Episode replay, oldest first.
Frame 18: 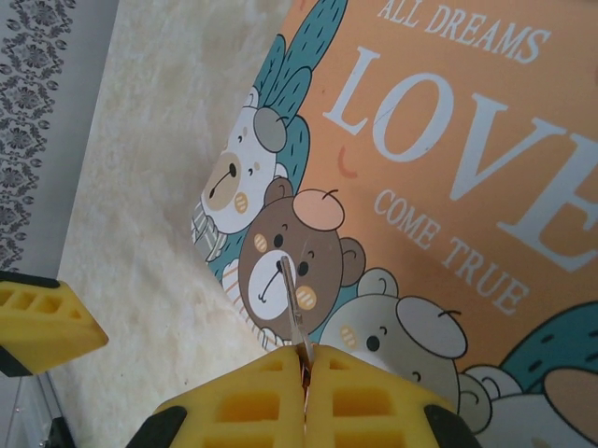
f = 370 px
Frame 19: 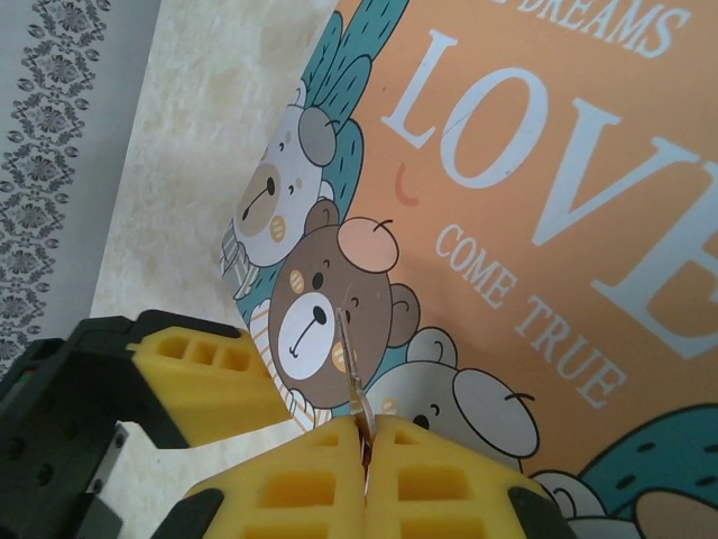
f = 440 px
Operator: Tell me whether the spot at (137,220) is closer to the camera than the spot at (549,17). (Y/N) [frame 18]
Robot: N
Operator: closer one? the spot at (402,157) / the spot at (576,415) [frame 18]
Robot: the spot at (576,415)
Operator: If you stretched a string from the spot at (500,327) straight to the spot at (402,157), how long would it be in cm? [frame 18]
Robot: approx. 5.0 centimeters
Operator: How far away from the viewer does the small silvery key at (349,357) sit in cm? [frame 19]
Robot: approx. 10.6 centimeters
